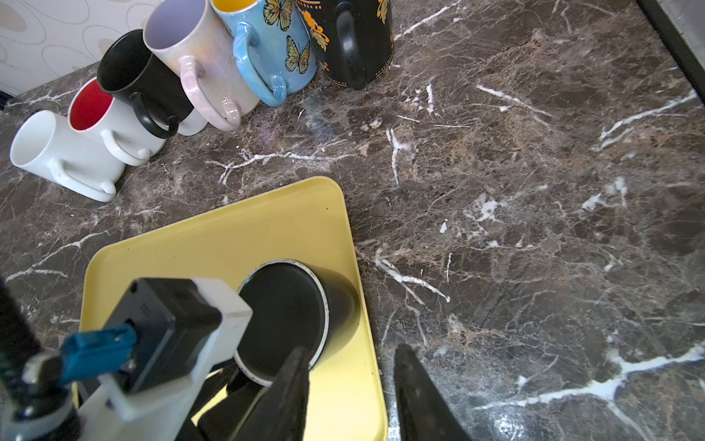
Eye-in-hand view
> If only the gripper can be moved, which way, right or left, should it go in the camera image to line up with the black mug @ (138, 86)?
left
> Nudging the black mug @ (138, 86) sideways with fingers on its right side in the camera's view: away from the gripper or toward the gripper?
away from the gripper
